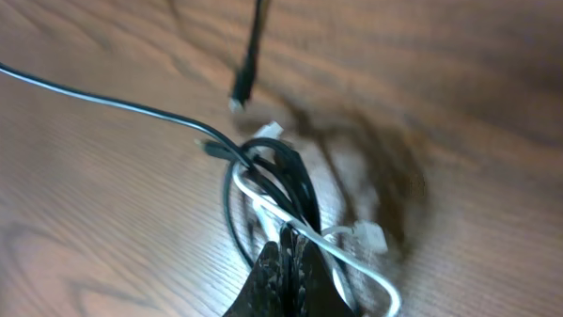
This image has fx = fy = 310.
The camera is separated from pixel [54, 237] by 29 centimetres.
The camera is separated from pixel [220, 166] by 21 centimetres.
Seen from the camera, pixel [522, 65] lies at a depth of 15 centimetres.
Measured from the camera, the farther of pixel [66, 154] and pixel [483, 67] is pixel [66, 154].
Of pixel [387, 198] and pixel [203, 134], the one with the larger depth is pixel [203, 134].
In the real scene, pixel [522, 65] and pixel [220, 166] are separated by 18 centimetres, point to point.
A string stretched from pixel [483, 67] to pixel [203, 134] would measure 17 centimetres.
